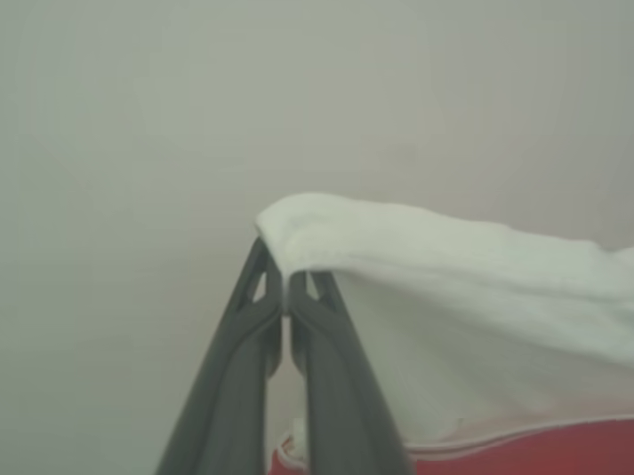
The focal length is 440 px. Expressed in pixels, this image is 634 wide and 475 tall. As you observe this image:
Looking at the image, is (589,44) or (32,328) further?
(32,328)

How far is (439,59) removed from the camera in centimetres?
25.9

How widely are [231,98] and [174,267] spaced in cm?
12.1

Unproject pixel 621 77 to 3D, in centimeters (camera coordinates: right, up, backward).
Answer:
(19.1, 10.1, -27.1)

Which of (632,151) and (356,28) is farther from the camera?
(632,151)

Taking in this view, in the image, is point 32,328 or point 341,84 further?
point 32,328

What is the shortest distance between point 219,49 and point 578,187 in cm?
24.9

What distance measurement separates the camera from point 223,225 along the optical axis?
0.946 ft

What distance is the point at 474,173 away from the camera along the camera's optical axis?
286 mm

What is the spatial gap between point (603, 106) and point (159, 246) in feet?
0.990

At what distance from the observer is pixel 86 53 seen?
24.3cm

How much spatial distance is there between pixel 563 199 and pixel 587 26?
11.7 cm

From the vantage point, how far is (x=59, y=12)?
235 millimetres

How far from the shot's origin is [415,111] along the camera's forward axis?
268mm

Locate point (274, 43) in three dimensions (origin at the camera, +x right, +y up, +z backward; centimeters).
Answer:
(-2.5, 11.4, -24.9)

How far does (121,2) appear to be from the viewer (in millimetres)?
237

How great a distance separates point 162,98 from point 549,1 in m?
0.258

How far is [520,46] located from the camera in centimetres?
26.7

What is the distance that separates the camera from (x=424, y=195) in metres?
0.290

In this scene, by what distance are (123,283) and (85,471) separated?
196mm

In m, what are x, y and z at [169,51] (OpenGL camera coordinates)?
(-0.086, 0.110, -0.246)
